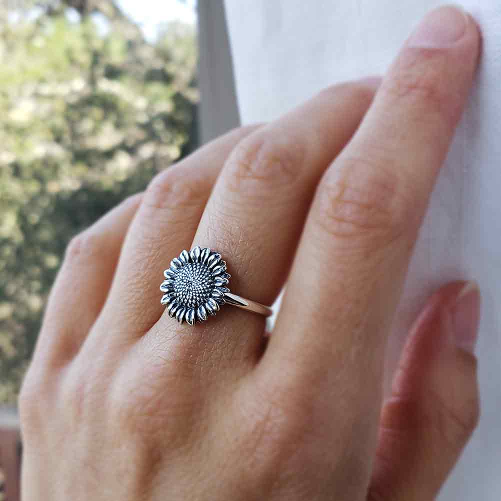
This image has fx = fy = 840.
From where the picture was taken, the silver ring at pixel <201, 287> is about 14.7 cm away.
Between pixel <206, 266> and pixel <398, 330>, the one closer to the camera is pixel <206, 266>.
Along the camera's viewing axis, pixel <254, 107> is 20.5 cm out.
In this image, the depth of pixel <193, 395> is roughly 15.0 cm.
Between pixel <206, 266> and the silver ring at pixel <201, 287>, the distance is 0.5 cm.
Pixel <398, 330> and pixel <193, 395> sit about 4.7 cm from each other.
